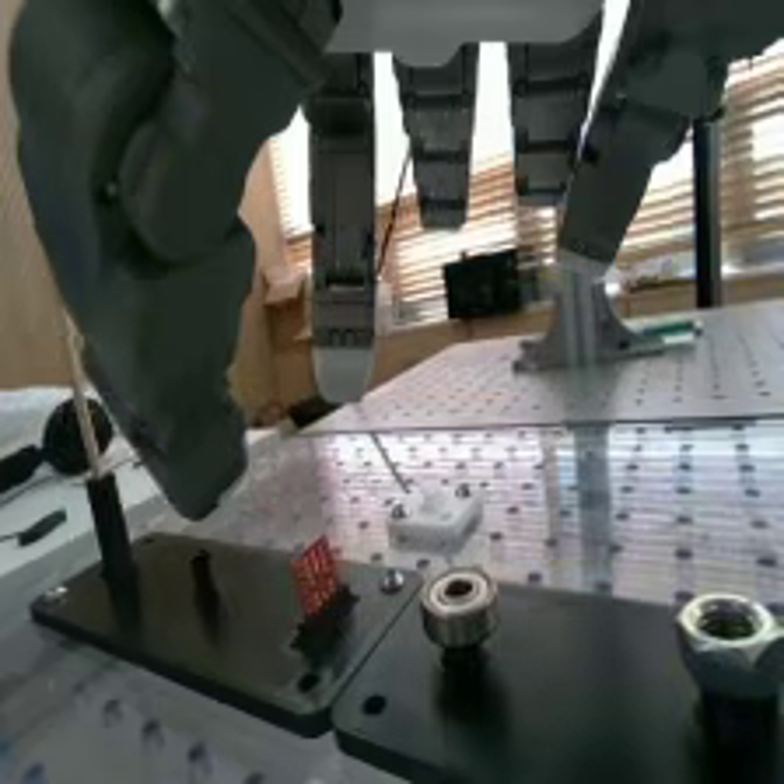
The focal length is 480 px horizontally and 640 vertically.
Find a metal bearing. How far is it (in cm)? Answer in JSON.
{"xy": [460, 607], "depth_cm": 14.0}
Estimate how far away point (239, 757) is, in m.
0.142
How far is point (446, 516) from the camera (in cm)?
23.6
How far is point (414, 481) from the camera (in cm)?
30.7
